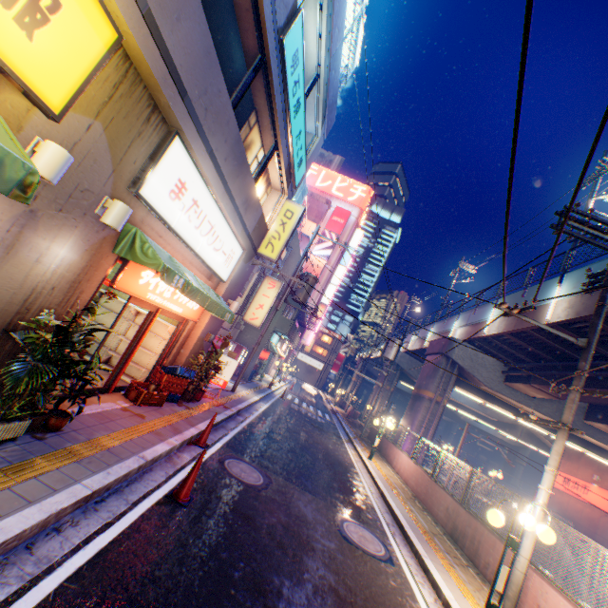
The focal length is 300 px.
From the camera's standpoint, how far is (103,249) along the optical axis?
205 inches

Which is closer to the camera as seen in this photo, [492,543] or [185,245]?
[185,245]

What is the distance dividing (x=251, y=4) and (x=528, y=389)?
77.1 ft

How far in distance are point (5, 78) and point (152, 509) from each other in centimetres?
567

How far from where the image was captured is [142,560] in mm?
3676

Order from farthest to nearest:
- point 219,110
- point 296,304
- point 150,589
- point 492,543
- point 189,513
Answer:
point 296,304, point 492,543, point 219,110, point 189,513, point 150,589

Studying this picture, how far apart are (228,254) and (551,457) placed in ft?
32.0

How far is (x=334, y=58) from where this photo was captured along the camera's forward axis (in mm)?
10141

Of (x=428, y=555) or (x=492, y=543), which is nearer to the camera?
(x=428, y=555)

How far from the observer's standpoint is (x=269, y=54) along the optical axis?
6684 millimetres

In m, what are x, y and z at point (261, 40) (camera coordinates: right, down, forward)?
(-0.89, -5.54, 6.38)

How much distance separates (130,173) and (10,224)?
75.0 inches

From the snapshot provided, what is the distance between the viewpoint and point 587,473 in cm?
2612

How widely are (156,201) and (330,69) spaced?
8353 mm

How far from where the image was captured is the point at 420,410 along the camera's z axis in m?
21.1

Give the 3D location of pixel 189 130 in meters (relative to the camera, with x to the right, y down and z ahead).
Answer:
(-2.05, -3.11, 5.45)

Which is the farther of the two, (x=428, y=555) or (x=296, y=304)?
(x=296, y=304)

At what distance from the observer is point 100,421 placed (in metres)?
5.93

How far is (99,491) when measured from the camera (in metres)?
4.22

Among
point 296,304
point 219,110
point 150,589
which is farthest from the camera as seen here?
point 296,304

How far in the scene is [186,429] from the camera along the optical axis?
25.1 feet

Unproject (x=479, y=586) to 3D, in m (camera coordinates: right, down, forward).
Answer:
(4.15, 6.69, 7.20)

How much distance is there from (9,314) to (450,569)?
10343 millimetres
